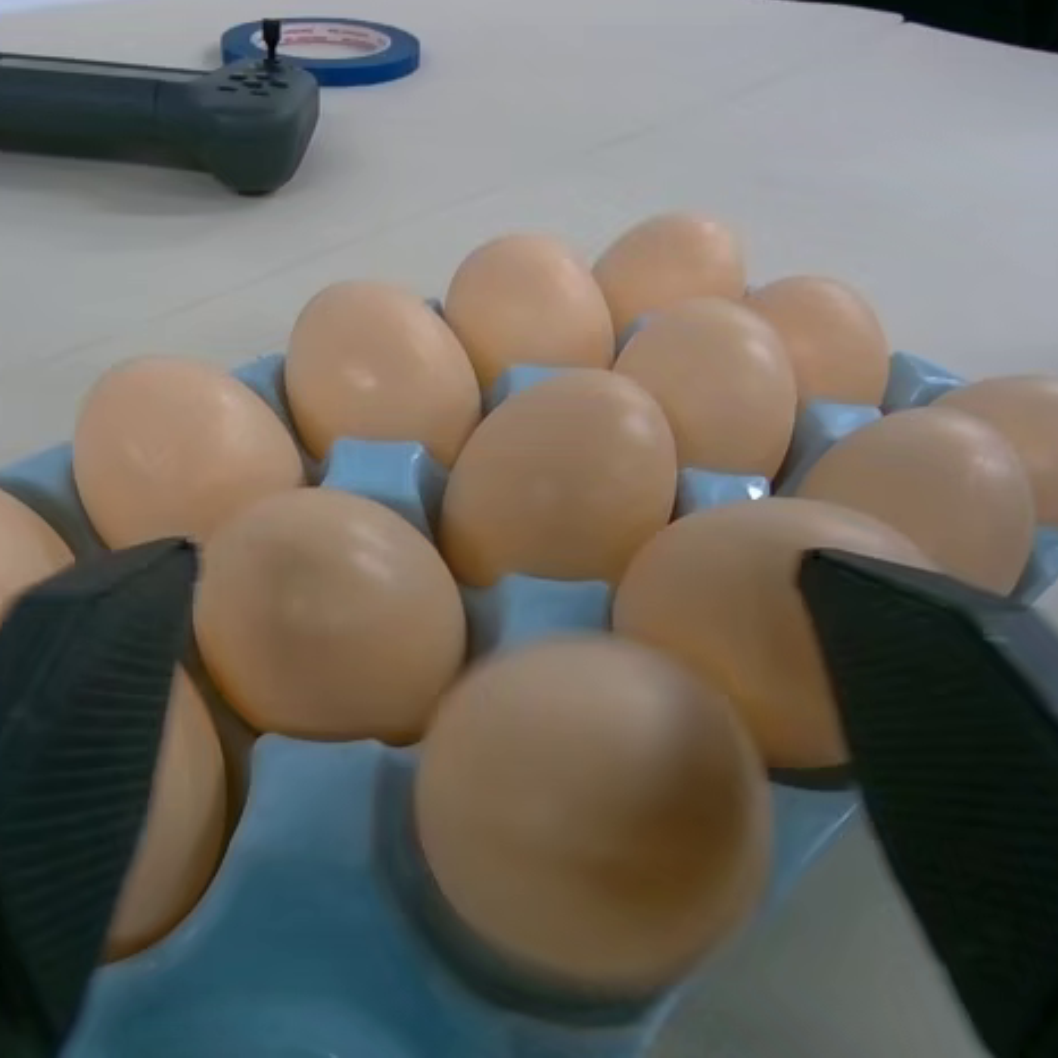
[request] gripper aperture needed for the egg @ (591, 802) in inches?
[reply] 1.6
